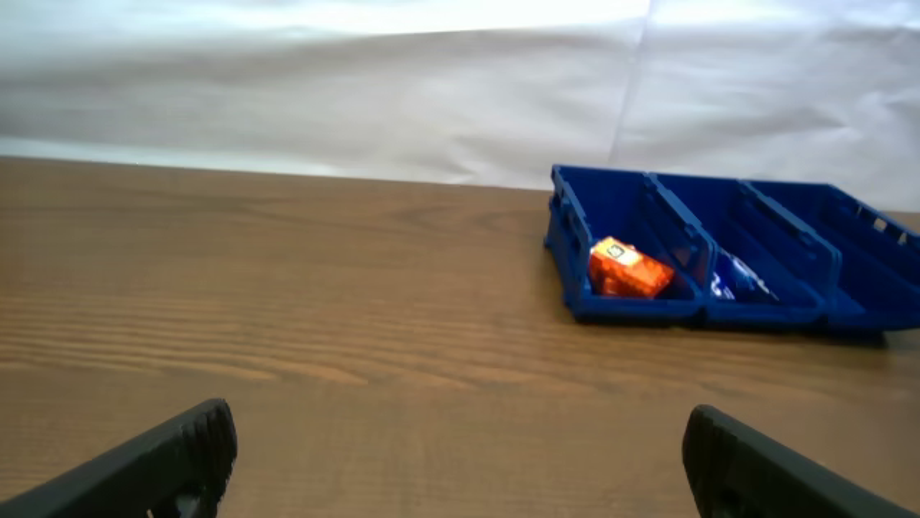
What's the depth of the blue three-compartment tray at pixel (831, 256) in this frame?
A) 14 inches
B) 3 inches
C) 7 inches
-> A)
The orange candy at pixel (627, 274): nearer than 26 inches to the end effector's fingertips?
A) Yes
B) No
-> A)
left shift needed to align gripper with the blue three-compartment tray at pixel (831, 256)?
A) No
B) Yes
-> A)
